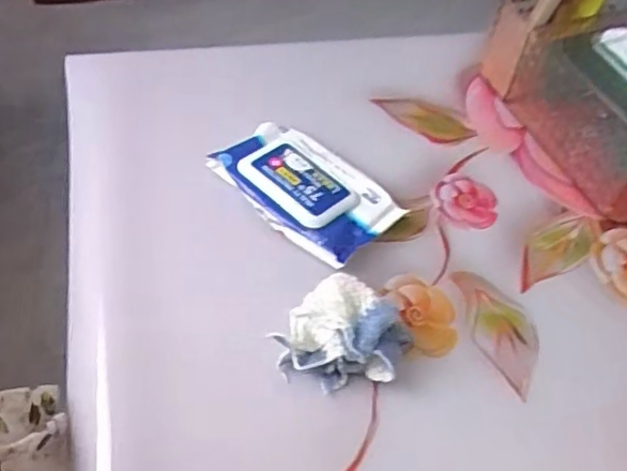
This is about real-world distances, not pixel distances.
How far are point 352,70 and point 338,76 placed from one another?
17 millimetres

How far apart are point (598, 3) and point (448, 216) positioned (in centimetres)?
26.0

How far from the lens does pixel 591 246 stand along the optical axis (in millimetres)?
543

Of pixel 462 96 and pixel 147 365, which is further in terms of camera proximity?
pixel 147 365

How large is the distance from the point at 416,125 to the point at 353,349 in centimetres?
27.9

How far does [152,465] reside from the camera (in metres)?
0.794

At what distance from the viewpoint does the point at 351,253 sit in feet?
1.653

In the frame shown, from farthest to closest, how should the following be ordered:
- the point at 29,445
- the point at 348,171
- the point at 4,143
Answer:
the point at 4,143 > the point at 348,171 > the point at 29,445

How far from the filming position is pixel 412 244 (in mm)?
526

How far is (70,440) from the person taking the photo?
43.9 centimetres

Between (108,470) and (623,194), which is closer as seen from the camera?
(623,194)

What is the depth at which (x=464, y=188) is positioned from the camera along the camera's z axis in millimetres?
574

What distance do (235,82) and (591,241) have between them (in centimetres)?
40.6

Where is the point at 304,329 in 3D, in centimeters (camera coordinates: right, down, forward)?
(-0.6, 6.4, 44.1)

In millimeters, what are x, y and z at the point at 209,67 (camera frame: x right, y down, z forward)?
(-115, -184, 711)

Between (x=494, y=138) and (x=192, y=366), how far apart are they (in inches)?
17.32

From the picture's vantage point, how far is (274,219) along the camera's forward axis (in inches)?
20.12

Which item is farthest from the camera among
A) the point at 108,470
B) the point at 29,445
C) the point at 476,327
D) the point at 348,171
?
the point at 108,470

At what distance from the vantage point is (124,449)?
786mm

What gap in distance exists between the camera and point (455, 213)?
1.832 feet

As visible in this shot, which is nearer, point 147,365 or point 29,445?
point 29,445

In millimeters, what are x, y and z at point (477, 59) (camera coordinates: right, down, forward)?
(170, -182, 674)

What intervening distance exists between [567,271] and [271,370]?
39.1 centimetres
